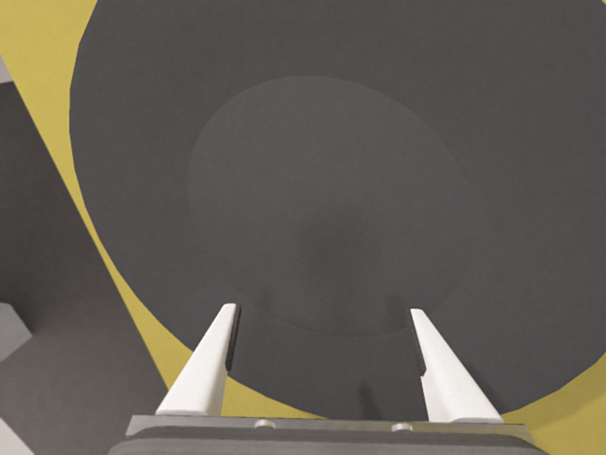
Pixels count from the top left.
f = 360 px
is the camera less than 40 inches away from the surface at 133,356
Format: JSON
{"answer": false}
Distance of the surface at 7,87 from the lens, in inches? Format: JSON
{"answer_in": 55.8}
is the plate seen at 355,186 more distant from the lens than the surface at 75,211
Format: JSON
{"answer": false}
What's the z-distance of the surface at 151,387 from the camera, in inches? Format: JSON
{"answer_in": 93.8}
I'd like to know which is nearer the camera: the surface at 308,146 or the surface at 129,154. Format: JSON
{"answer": "surface at 308,146"}
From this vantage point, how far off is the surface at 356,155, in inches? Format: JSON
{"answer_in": 6.2}
